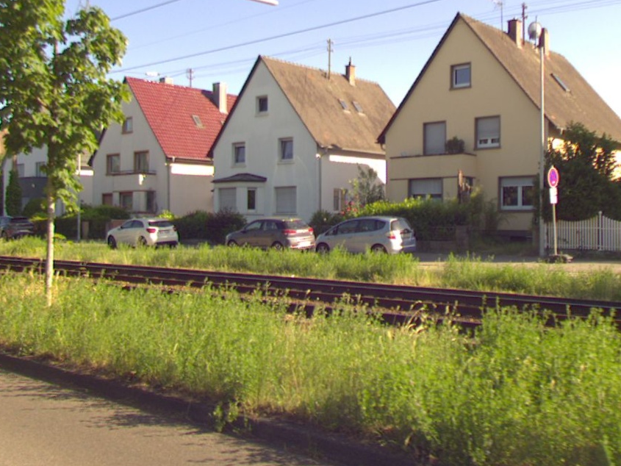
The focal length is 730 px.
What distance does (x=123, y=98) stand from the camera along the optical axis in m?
9.42

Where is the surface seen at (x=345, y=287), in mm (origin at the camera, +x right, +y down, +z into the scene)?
(781, 1176, 16226)

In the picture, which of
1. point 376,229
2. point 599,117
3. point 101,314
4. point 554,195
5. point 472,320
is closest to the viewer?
point 101,314

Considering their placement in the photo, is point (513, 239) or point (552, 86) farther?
point (552, 86)

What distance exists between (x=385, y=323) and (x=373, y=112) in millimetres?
39315

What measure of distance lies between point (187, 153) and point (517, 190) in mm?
26160

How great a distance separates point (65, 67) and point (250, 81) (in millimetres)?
34542

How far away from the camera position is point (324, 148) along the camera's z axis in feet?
133

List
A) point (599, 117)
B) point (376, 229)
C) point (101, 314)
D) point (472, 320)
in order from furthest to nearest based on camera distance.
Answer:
point (599, 117), point (376, 229), point (472, 320), point (101, 314)

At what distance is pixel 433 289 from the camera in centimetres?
1517

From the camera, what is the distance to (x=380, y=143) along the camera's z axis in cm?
4574

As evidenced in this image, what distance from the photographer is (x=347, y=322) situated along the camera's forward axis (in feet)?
36.0

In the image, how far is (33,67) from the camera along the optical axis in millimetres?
8585

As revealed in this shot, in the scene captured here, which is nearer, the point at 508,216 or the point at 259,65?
the point at 508,216

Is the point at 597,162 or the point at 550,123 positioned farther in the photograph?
the point at 550,123

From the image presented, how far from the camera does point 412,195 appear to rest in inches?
1362

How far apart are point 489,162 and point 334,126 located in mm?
12713

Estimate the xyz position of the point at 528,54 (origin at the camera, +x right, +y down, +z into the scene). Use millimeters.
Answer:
(11581, -9198, 38534)

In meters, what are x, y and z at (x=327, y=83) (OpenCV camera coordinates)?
(1.13, -9.35, 46.80)

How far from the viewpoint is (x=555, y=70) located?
4036 cm

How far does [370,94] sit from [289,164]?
11.5 m

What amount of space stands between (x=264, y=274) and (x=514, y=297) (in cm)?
697

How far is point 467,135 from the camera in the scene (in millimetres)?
33807
